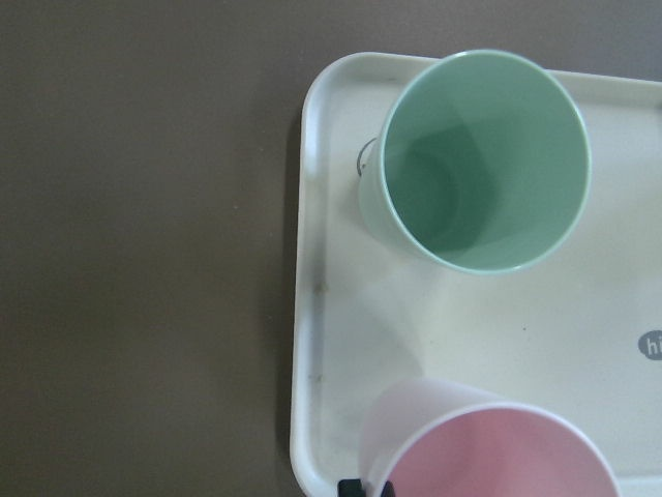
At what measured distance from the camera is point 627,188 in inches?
10.41

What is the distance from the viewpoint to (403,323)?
9.56 inches

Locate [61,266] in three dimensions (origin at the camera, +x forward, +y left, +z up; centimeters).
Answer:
(22.1, 12.4, -0.7)

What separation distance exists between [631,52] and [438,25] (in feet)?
0.375

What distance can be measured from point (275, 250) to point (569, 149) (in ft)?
0.440

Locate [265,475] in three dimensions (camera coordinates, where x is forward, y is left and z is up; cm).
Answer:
(23.1, 3.2, -10.8)

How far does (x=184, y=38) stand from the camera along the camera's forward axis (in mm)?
232

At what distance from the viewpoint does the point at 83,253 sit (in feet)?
0.729

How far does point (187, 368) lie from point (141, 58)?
0.149 metres

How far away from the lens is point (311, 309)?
233 mm

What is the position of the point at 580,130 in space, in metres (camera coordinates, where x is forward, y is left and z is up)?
(0.170, -0.088, 0.042)

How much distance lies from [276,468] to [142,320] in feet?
0.314

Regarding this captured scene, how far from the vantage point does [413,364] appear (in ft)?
0.797

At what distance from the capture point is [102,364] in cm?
22.2

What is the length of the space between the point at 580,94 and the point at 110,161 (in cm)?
24.5

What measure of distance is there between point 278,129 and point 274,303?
0.281 ft

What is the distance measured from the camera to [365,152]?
0.795 feet

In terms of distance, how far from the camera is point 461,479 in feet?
0.732
